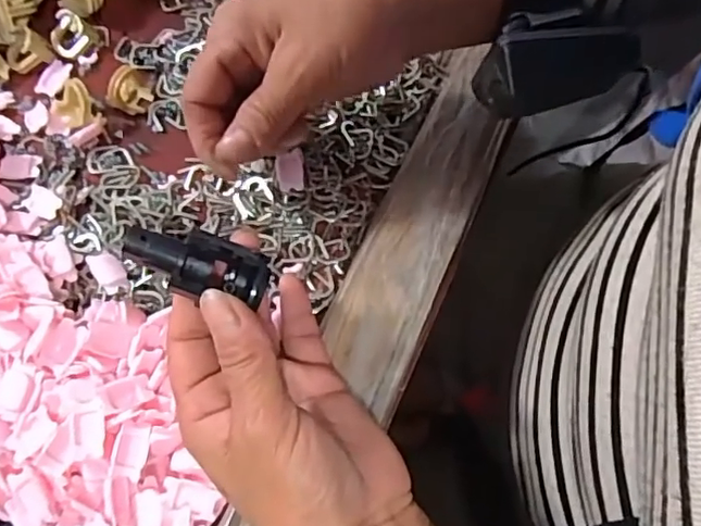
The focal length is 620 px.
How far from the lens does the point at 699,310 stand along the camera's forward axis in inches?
6.42

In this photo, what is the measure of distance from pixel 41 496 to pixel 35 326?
0.239ft

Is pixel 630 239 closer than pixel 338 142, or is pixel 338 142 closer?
pixel 630 239

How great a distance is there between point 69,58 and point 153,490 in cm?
25.2

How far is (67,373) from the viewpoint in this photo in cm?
26.4

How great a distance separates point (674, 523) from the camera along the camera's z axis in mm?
159

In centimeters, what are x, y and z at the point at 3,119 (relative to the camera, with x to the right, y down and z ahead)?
(-19.4, -8.1, 33.8)

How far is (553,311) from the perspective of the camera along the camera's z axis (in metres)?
0.33

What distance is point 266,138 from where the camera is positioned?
0.27 m

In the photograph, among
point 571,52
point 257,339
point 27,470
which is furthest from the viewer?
point 571,52

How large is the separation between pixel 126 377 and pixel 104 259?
0.06m

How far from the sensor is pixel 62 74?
35.4cm

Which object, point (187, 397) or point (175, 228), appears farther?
point (175, 228)

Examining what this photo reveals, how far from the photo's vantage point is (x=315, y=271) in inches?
12.35

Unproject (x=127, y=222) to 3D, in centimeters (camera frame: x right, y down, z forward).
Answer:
(-11.6, -2.1, 31.7)

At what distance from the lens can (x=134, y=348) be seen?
27.7 cm

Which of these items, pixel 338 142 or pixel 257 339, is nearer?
pixel 257 339

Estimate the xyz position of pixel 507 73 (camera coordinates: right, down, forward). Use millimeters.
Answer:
(66, -80, 270)

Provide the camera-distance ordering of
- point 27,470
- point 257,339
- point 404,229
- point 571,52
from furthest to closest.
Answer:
point 404,229
point 571,52
point 27,470
point 257,339

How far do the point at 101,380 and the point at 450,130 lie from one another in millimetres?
211

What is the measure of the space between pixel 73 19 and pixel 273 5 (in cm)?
16.6

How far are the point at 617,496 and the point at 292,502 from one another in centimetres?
12.5

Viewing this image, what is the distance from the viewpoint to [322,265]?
31.5 cm
